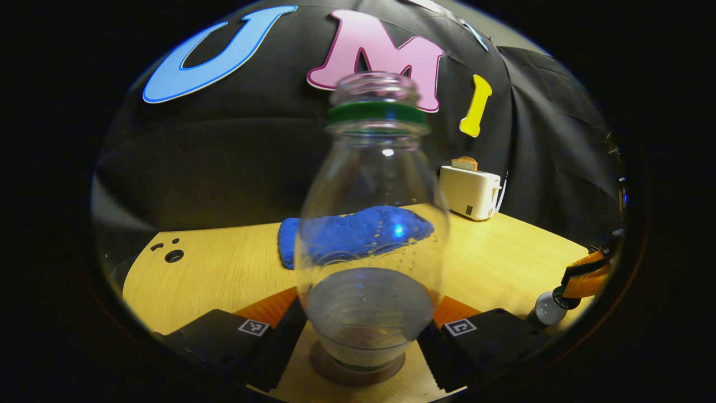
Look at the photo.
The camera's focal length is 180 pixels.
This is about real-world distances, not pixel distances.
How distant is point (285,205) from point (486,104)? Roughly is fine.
0.80 m
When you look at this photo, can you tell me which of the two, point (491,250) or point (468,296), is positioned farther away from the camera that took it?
Point (491,250)
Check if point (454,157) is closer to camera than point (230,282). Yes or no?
No
